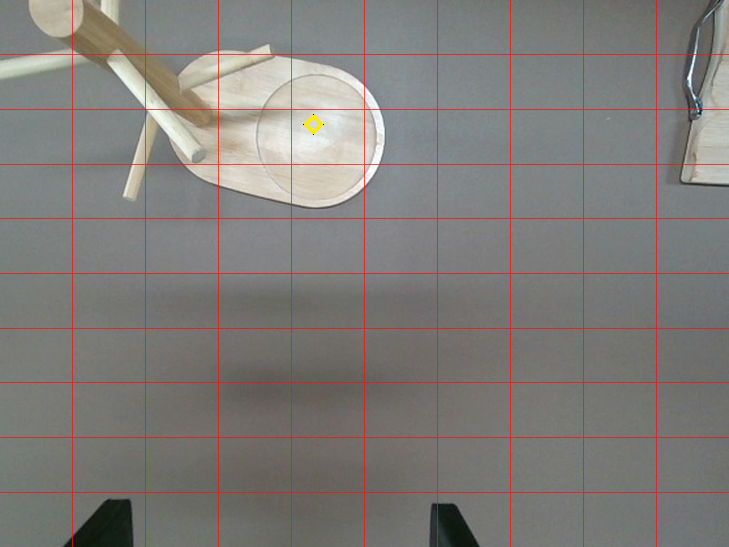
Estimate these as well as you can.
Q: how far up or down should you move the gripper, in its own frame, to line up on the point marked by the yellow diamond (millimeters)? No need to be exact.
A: up by 225 millimetres
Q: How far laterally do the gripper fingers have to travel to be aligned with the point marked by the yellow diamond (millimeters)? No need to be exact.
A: right by 8 millimetres
